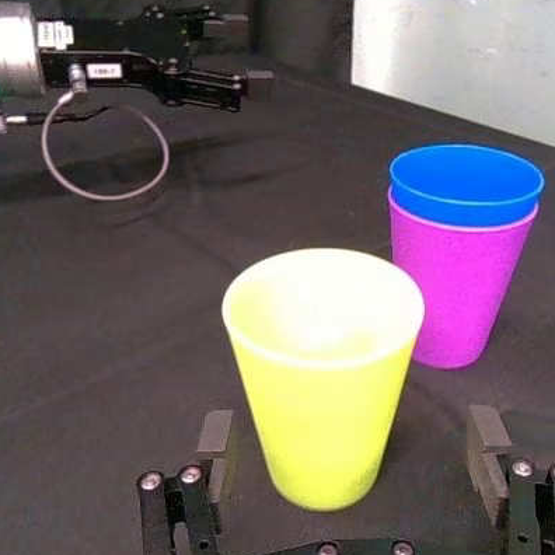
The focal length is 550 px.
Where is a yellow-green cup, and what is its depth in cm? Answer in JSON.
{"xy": [323, 374], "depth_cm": 15.0}
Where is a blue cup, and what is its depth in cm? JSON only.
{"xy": [467, 184], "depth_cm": 26.3}
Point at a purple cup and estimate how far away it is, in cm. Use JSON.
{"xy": [463, 295], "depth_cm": 23.4}
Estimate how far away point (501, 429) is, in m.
0.171
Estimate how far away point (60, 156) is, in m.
0.502
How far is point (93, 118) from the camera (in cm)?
59.2
